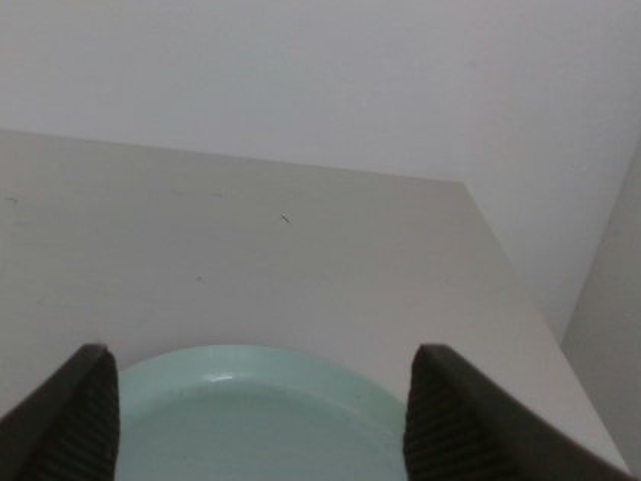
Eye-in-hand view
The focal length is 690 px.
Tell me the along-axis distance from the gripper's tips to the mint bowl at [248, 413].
18.7 cm

